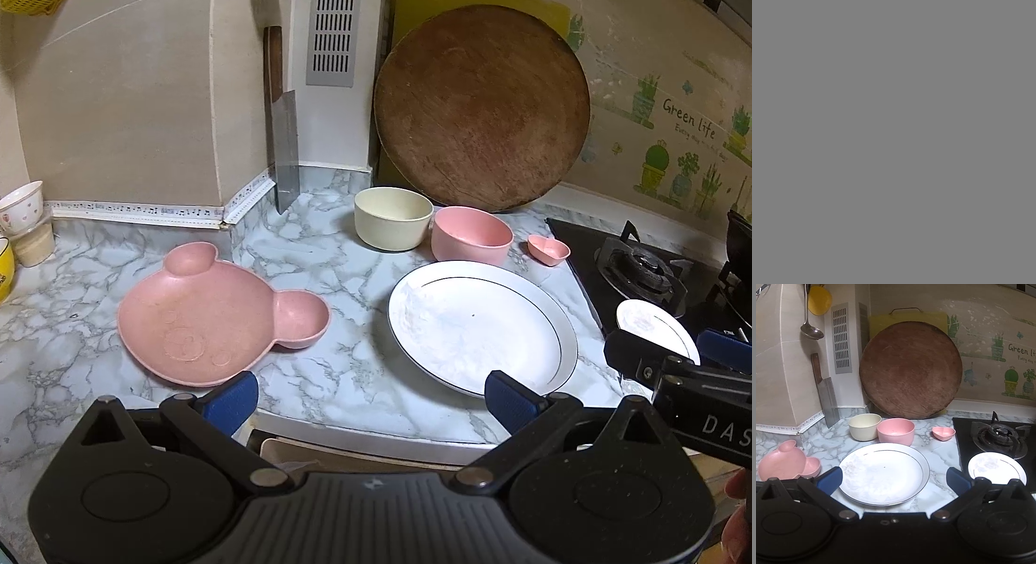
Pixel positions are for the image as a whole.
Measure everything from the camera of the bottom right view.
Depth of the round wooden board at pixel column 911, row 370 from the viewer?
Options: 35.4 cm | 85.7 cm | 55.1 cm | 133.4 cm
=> 55.1 cm
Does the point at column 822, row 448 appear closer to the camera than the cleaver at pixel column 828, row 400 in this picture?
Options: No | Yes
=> Yes
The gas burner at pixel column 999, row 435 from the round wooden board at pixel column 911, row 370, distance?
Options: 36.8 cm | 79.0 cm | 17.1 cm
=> 36.8 cm
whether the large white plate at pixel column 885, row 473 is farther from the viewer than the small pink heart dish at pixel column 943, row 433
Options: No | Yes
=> No
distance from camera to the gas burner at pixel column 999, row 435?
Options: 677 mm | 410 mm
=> 410 mm
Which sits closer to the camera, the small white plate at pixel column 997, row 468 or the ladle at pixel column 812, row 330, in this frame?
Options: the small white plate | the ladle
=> the small white plate
